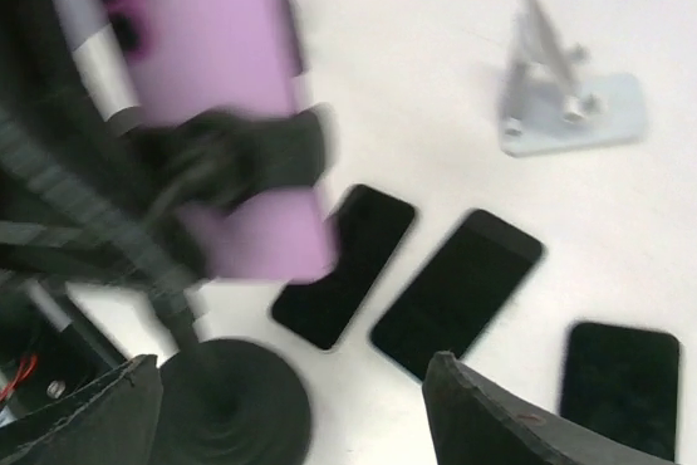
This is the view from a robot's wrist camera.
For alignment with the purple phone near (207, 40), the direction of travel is left.
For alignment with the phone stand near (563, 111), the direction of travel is right.
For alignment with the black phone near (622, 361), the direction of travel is right.
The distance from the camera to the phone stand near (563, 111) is 45.2 cm.
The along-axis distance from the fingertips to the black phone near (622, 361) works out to 12.3 cm.
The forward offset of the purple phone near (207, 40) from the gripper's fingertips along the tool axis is 11.7 cm.
